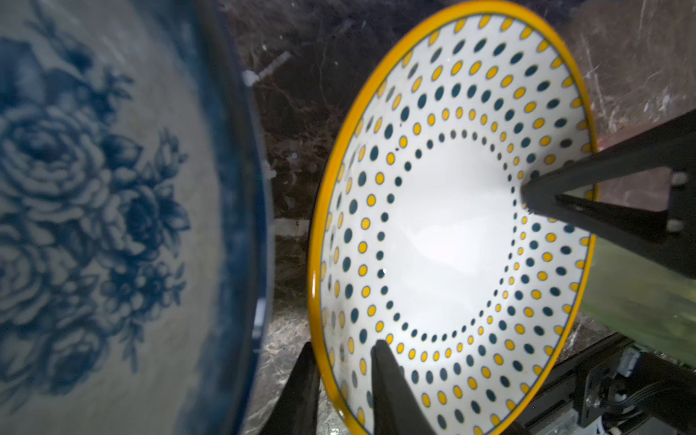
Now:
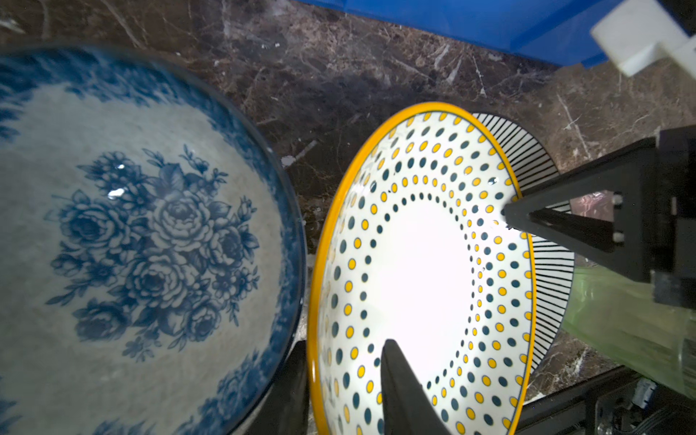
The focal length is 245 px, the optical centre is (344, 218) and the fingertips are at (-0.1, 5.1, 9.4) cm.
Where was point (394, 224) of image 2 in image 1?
[417, 176]
